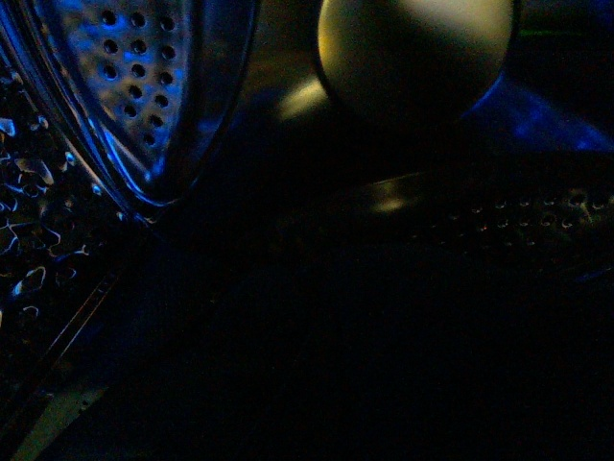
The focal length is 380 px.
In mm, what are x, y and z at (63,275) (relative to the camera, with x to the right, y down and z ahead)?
(-157, 25, 245)

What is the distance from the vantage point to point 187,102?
0.250 meters

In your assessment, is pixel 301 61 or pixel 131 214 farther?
pixel 131 214

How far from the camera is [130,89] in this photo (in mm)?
259

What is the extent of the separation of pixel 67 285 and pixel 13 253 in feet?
0.120

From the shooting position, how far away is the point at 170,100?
0.255m

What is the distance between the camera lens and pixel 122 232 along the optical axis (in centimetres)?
29.2

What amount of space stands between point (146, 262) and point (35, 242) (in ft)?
0.236

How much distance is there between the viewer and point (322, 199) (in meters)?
0.284

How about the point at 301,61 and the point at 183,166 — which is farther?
the point at 183,166

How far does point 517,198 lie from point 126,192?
30.5cm

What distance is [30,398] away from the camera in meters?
0.206

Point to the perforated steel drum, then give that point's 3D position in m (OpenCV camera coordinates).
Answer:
(144, 77), at (-0.108, -0.105, 0.252)

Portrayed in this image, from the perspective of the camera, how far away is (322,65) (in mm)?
216

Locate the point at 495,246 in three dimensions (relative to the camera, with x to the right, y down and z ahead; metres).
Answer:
(0.155, 0.008, 0.312)

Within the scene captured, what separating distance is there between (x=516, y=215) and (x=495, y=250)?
32 mm

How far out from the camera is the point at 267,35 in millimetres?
210

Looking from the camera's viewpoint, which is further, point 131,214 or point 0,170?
point 131,214
